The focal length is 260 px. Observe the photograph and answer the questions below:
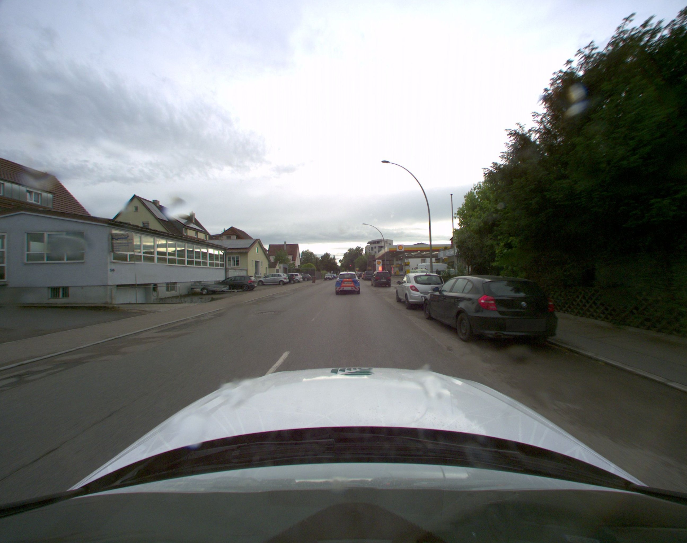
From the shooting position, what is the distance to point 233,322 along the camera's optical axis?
28.1ft

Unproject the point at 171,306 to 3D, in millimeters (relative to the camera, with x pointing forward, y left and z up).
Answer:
(13171, 9065, -1836)

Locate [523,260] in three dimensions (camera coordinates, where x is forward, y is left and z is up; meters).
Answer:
(9.11, -6.22, 0.32)

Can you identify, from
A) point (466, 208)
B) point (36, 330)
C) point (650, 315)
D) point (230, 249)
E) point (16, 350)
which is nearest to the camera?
point (650, 315)

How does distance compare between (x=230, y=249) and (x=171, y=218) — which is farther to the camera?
(x=171, y=218)

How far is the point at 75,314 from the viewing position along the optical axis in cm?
992

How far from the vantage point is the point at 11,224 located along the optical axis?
1446cm

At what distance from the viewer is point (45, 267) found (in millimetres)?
14381

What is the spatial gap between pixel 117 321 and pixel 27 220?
12.2 metres

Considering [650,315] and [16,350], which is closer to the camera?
[650,315]

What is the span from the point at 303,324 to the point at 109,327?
6.34 meters

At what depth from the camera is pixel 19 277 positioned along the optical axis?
47.2 feet

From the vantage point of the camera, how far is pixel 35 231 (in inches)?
569

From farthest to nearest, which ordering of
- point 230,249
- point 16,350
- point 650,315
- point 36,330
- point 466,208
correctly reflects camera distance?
point 230,249 > point 466,208 > point 36,330 > point 16,350 > point 650,315

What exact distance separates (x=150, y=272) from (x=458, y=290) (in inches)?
779

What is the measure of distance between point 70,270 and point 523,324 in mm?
21161

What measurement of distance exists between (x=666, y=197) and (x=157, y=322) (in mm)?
13393

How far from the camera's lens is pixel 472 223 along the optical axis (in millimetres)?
13106

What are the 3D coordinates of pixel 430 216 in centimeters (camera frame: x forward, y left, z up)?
(1953, -621, 400)

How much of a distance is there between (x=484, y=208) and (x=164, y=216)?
41686mm

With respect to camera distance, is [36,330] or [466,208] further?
[466,208]

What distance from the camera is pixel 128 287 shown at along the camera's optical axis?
16.2m

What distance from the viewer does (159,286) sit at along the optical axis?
18381 millimetres
